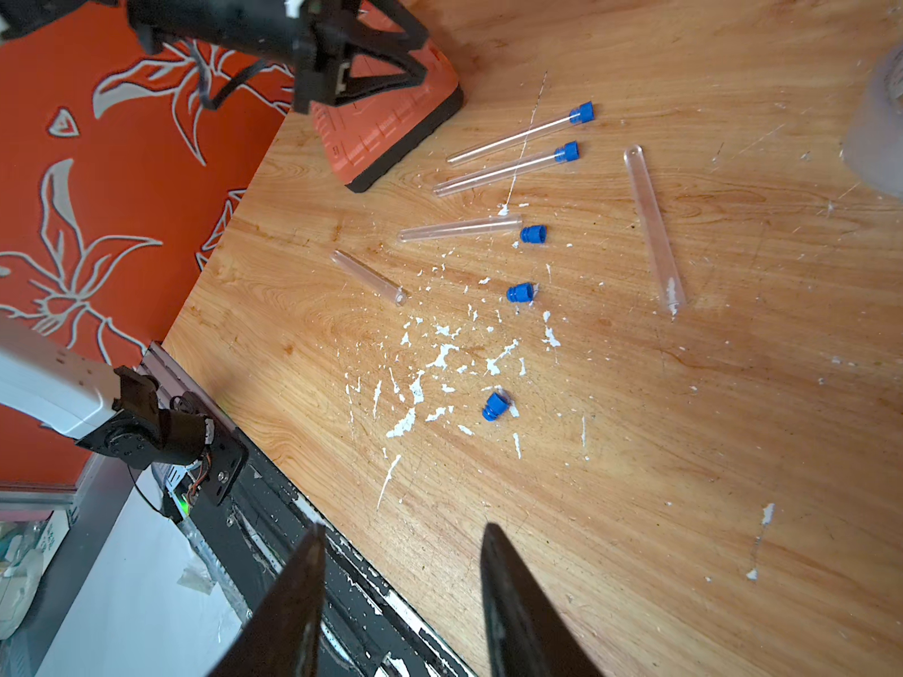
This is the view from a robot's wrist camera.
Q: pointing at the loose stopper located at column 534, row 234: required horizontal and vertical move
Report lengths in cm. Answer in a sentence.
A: Adjust 11.8 cm right and 0.4 cm up.
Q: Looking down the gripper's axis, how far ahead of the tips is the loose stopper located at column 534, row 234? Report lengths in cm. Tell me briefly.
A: Roughly 29.2 cm ahead of the tips.
